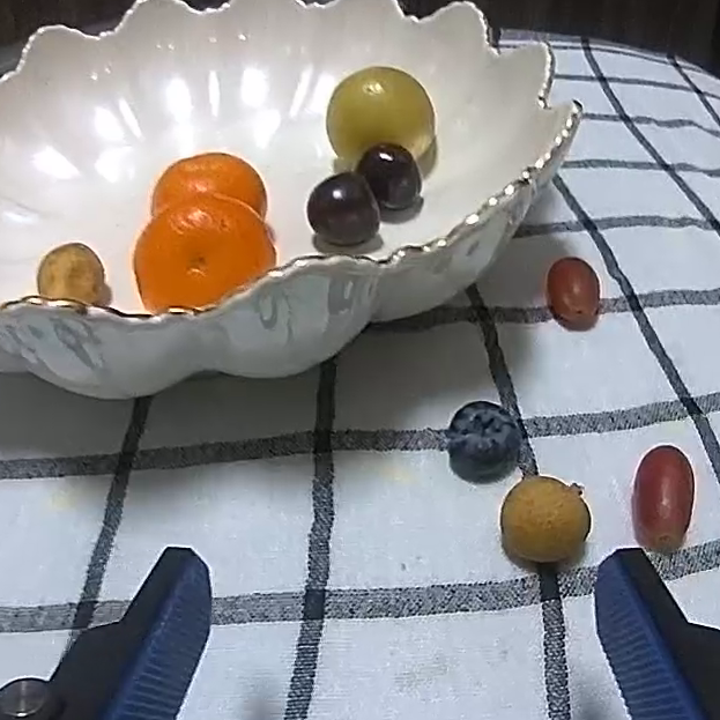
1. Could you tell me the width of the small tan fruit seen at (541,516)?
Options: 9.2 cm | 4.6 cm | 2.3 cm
2.3 cm
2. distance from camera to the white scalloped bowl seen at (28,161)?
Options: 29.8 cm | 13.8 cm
29.8 cm
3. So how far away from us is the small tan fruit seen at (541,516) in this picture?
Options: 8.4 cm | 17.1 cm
17.1 cm
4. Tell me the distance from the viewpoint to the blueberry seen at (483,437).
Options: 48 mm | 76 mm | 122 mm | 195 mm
195 mm
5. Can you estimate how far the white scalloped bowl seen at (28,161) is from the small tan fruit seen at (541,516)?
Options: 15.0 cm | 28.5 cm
28.5 cm
